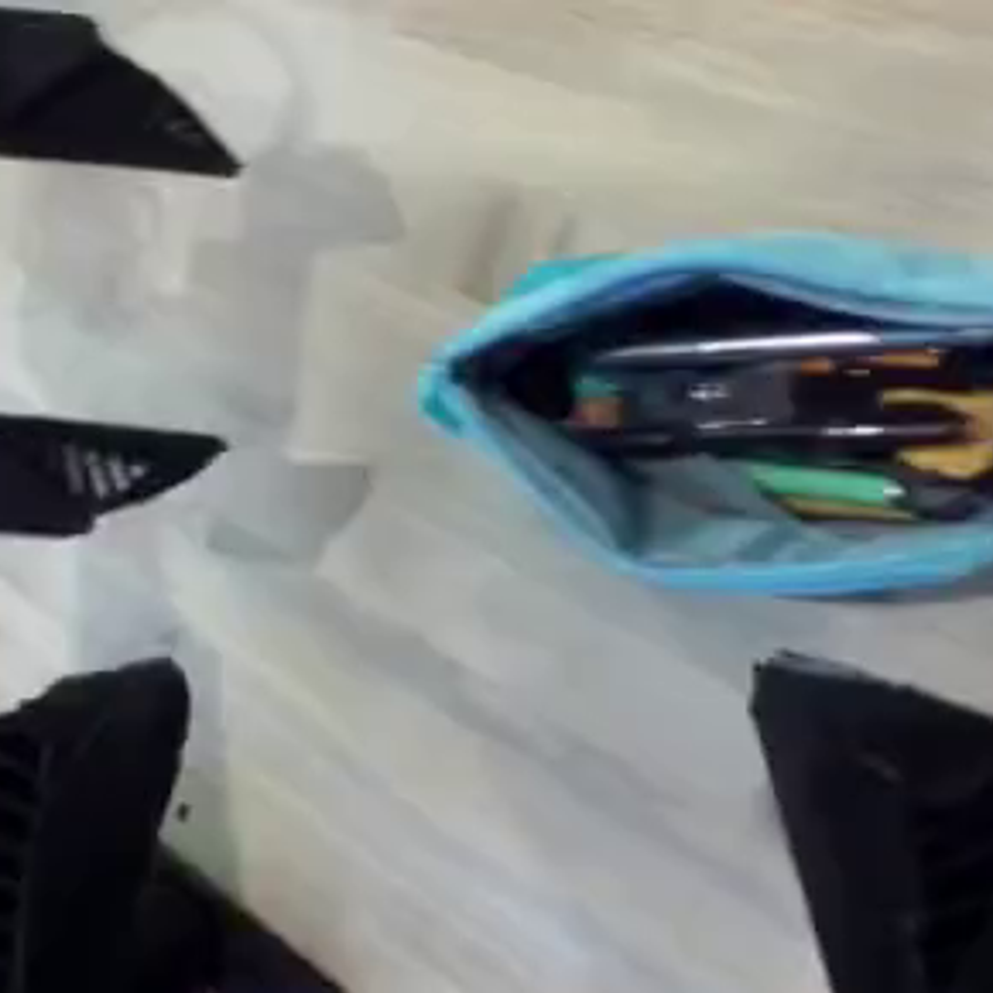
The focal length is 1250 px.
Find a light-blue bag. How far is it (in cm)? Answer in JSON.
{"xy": [662, 518], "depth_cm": 41.9}
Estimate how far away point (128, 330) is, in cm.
61.5
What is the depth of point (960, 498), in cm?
38.4
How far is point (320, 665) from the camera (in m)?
0.550
